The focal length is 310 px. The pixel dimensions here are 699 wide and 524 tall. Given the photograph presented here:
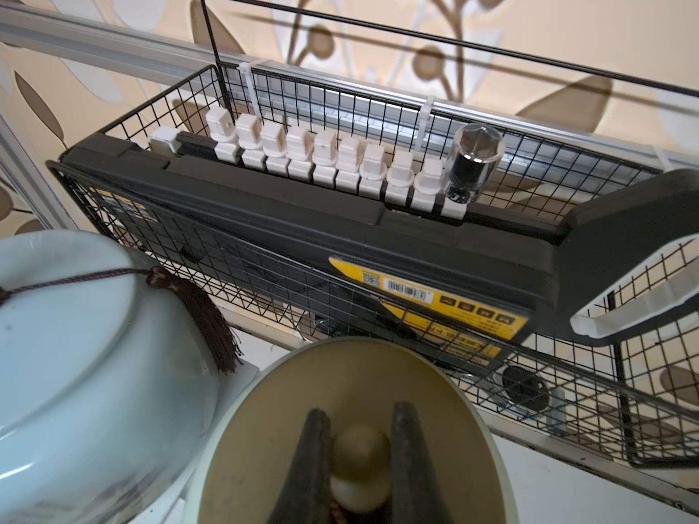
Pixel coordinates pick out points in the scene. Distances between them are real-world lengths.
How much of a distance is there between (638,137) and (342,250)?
0.767ft

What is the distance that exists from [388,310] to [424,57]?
0.622ft

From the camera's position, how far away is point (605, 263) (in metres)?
0.162

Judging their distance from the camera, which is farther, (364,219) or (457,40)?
(457,40)

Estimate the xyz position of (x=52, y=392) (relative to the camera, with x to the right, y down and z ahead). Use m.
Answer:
(-0.105, 0.043, 0.111)

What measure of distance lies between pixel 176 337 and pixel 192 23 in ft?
0.896

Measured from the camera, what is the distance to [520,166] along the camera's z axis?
23.5 cm

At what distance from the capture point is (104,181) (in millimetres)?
163

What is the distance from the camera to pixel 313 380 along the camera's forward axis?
0.396 feet

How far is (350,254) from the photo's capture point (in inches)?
5.10

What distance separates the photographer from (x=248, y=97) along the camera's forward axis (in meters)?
0.272

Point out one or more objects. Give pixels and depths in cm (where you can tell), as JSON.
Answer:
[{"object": "gold lid", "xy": [337, 379], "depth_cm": 12.0}, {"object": "wire basket", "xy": [539, 361]}]

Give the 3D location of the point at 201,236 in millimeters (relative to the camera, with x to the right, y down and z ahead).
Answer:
(-79, -13, 164)

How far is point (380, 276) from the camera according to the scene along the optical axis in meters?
0.131

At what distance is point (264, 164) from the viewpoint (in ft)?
0.532

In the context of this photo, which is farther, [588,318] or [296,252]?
[588,318]

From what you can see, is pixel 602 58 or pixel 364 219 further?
pixel 602 58

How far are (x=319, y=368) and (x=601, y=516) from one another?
54.2 centimetres
